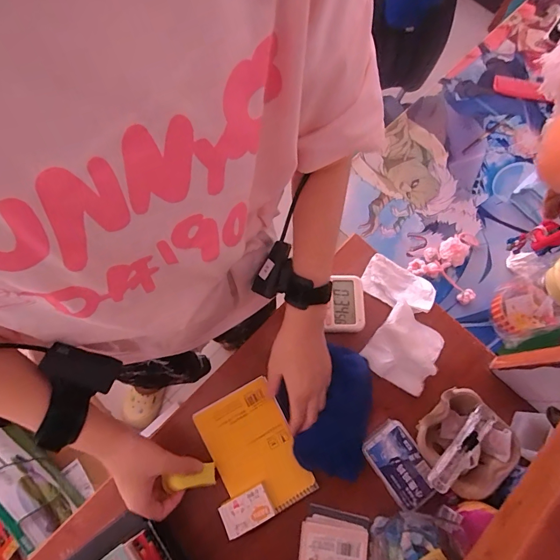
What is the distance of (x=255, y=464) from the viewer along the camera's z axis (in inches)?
18.35

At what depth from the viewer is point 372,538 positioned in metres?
0.429

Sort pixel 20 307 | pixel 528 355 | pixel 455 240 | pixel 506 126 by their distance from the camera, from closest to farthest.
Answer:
pixel 20 307, pixel 528 355, pixel 455 240, pixel 506 126

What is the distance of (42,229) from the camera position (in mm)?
195

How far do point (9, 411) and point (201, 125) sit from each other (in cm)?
33.2

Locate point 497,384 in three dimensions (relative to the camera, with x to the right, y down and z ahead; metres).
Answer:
(0.304, 0.146, 0.508)

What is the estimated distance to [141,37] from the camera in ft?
0.514

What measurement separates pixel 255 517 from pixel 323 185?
15.59 inches

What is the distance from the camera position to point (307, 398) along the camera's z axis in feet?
1.400

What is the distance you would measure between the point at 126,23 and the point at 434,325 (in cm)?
50.1

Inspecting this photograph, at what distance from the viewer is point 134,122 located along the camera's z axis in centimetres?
18.2

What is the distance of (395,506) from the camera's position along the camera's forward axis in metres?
0.453

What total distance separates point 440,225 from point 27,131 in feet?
2.097

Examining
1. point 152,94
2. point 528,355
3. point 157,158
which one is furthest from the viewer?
point 528,355

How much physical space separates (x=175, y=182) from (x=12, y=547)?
1.082 m

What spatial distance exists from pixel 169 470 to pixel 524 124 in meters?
0.877

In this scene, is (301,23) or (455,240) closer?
(301,23)

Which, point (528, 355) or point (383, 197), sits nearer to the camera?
point (528, 355)

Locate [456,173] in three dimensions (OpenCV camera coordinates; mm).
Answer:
(340, -205, 698)

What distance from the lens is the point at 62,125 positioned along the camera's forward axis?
0.550ft

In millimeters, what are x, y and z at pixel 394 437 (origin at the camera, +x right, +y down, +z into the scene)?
(142, 195, 451)

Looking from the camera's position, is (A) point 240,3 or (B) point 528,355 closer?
(A) point 240,3

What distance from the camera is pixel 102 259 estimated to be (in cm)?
24.1
